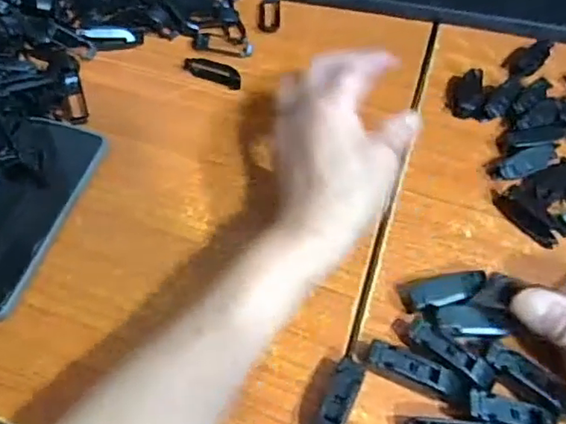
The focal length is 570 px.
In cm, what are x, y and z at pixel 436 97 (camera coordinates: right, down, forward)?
(12.9, -10.1, 50.8)

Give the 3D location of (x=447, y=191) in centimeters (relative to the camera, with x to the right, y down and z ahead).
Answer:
(12.0, -1.7, 45.2)

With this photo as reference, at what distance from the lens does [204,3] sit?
0.535 m

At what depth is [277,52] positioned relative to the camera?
1.702 feet

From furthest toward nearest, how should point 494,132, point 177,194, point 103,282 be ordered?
point 494,132 > point 177,194 > point 103,282

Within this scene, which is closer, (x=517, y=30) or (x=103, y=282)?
(x=103, y=282)

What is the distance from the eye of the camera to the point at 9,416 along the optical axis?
335mm

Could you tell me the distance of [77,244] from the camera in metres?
0.397

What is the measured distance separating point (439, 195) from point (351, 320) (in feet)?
0.413

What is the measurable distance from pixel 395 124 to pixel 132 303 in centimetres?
21.3

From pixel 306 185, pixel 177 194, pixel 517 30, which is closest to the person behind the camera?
pixel 306 185

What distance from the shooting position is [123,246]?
1.321 ft

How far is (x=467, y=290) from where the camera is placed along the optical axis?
0.392 m

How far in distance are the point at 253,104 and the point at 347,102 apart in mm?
140

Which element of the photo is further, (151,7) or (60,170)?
(151,7)

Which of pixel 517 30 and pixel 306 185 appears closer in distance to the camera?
pixel 306 185

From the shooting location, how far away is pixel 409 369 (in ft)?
1.177

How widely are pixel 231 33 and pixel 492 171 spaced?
10.15 inches

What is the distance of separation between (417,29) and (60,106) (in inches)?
13.61

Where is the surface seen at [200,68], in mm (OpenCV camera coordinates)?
(-75, -130, 496)

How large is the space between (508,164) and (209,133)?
9.16 inches

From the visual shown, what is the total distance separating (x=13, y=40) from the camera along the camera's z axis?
457mm

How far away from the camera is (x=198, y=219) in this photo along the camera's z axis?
419 mm
